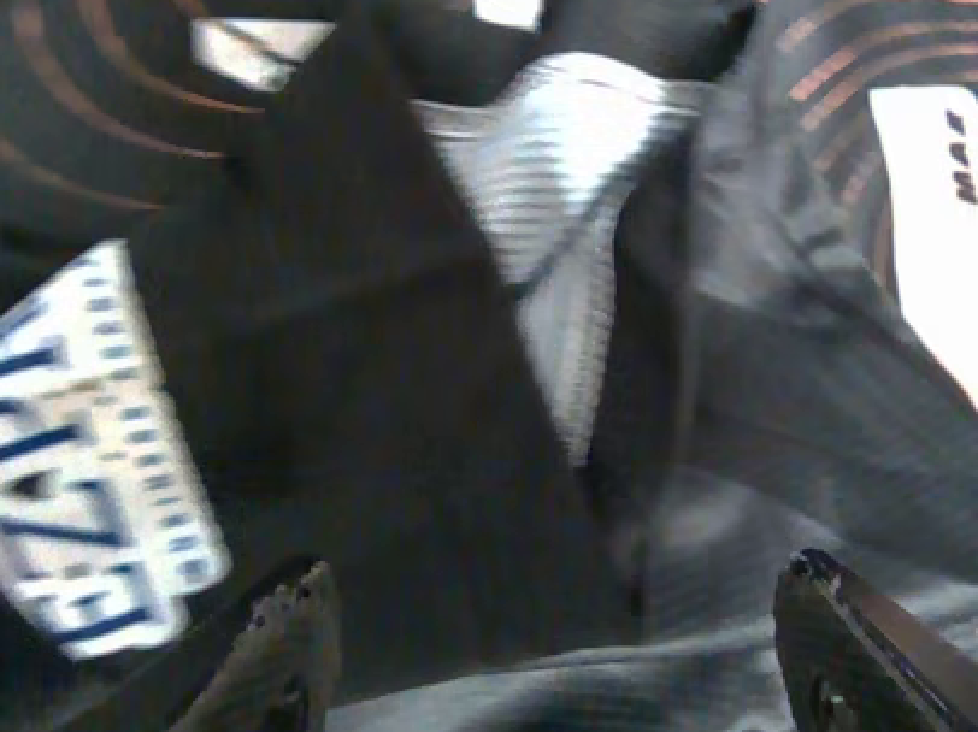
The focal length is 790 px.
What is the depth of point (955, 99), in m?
0.166
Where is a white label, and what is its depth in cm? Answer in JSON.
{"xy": [926, 114], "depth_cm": 16.3}
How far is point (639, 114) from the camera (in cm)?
14.3
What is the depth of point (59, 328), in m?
0.108
